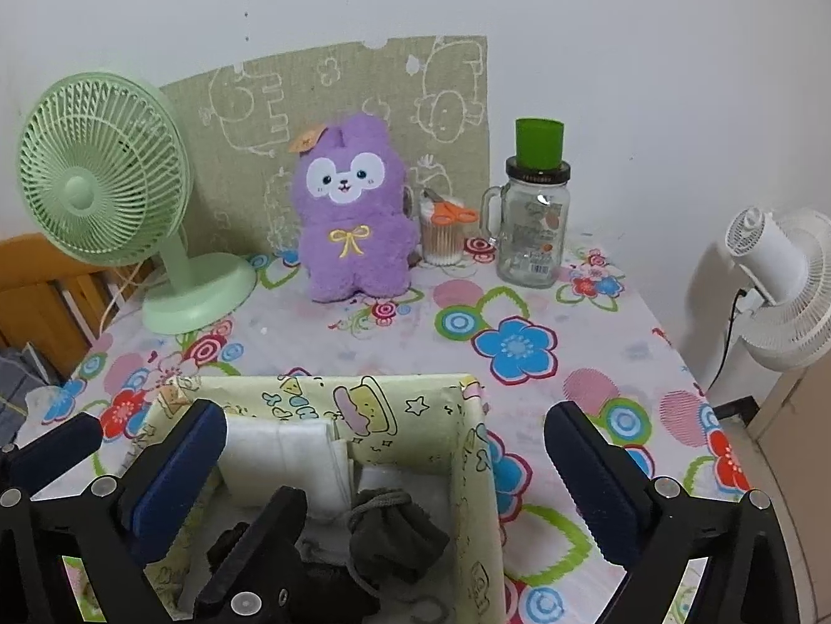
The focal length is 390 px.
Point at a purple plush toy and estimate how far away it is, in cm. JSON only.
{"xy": [357, 239], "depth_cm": 41.6}
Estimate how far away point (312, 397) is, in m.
0.218
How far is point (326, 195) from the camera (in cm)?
42.0
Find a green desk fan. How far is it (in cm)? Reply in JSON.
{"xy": [104, 163], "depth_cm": 26.8}
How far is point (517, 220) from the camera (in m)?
0.393
